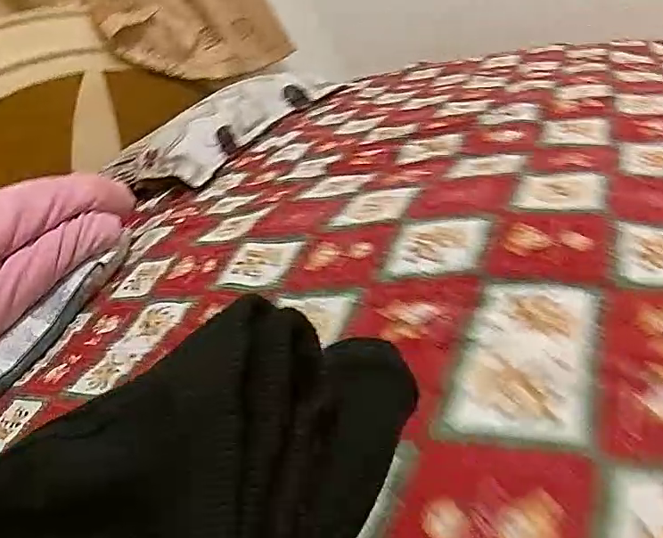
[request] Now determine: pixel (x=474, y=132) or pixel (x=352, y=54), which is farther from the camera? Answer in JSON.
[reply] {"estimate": "pixel (x=352, y=54)"}
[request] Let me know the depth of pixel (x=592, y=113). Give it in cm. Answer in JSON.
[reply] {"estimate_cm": 64.8}
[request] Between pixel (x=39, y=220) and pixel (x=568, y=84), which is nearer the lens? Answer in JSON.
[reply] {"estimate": "pixel (x=39, y=220)"}
